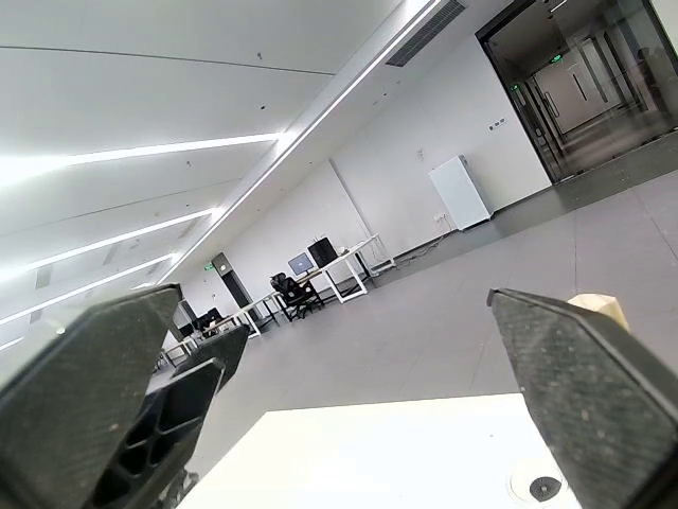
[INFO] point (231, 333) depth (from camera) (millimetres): 191
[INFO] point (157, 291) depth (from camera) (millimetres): 84
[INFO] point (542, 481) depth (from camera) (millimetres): 304
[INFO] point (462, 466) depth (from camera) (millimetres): 372
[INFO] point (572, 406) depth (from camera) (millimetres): 66
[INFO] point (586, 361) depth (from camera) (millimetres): 62
